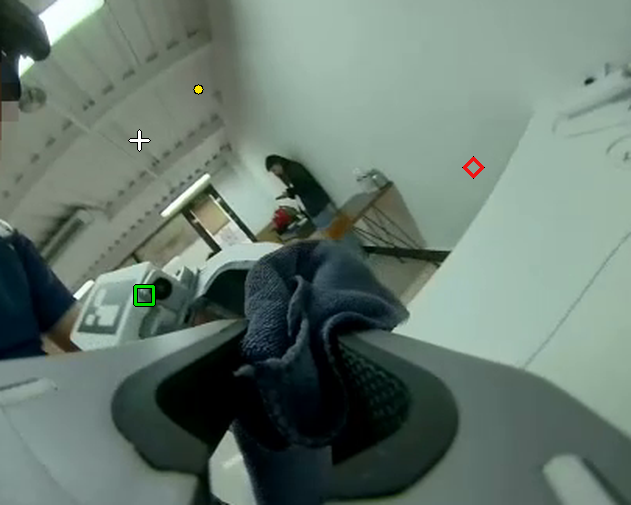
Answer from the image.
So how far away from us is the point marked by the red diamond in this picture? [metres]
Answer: Looks like 0.93m.
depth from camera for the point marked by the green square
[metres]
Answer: Depth: 0.15m.
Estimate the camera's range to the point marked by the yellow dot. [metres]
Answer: Roughly 2.41m.
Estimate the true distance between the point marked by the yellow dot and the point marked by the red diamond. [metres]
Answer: Approximately 3.24m.
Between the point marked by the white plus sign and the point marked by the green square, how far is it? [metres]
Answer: Close to 3.51m.
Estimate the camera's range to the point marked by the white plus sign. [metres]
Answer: Somewhere near 2.42m.
